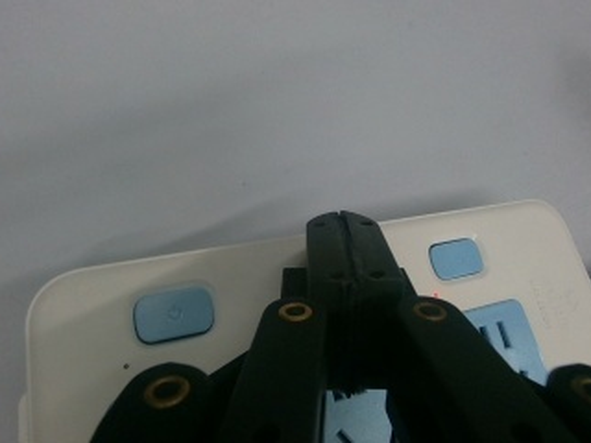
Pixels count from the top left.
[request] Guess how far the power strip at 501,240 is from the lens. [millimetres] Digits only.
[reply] 129
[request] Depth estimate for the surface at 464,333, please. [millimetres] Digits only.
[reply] 66
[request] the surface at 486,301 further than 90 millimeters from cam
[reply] Yep.
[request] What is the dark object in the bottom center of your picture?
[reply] Your own gripper.
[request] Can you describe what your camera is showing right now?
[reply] My dark gripper is in front of a white power strip with light blue buttons and sockets. The power strip rests on a plain, pale grey surface, and the gripper hides part of it.
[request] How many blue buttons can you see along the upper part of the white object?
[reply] Two blue buttons.
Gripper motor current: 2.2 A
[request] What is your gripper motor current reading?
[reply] 2.2 A
